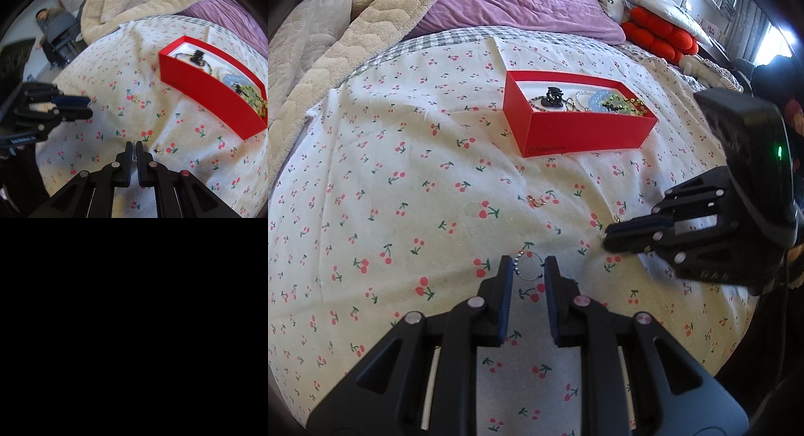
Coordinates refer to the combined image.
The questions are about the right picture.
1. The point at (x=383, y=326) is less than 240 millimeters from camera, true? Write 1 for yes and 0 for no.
1
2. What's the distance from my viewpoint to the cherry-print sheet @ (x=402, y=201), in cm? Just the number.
15.7
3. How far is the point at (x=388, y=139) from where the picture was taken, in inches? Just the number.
7.4
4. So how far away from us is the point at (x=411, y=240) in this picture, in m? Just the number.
0.142
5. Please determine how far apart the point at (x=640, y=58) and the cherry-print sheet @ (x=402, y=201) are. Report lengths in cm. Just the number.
79.1
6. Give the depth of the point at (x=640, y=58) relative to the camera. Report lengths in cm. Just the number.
48.4
